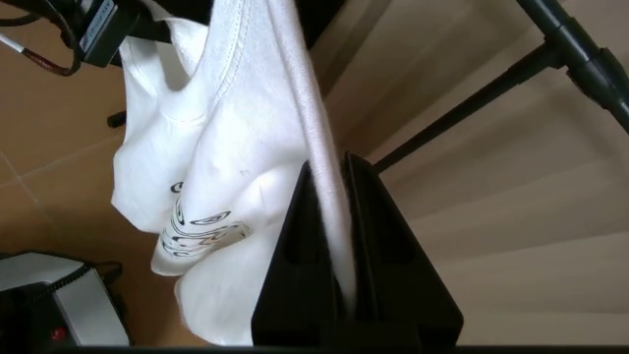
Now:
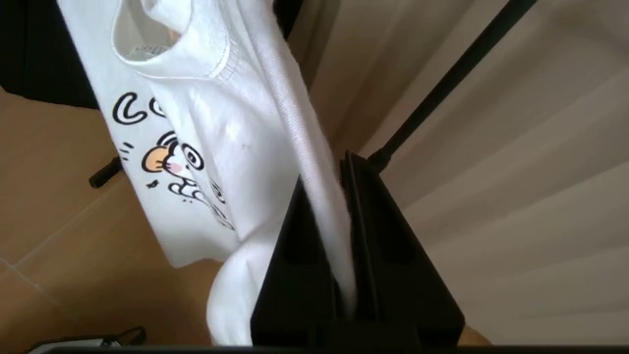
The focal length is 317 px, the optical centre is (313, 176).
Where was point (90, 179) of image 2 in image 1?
[109, 118]
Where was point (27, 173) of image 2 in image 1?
[52, 96]
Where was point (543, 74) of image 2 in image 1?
[529, 139]
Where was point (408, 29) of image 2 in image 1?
[425, 66]
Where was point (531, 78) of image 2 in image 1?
[519, 140]
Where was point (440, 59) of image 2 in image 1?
[447, 101]
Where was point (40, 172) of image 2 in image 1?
[64, 98]
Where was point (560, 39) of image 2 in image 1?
[549, 114]
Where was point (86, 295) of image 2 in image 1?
[77, 221]
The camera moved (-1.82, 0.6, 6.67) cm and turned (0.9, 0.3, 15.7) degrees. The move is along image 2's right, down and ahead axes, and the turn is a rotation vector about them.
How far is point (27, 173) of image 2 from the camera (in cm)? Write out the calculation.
Match in image 1: (52, 96)
Lens distortion: too large to triangulate
Depth by eye ≈ 106.4 cm
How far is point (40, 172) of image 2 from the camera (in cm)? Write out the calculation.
Match in image 1: (64, 98)
Lens distortion: small
With the camera's turn undone = (64, 98) rotated by (-0.9, -0.3, -15.7) degrees = (51, 173)
Disparity in x = 51 - 40 = 11 px
Pixels from centre = 51 - 313 = -262 px
Depth = (focal length · move right - pixels from centre · move ahead) / disparity = (317 · (-1.82) - (-262) · 6.67) / 11 = (-576.94 - (-1747.54)) / 11 = 1170.6 / 11 = 106.4 cm
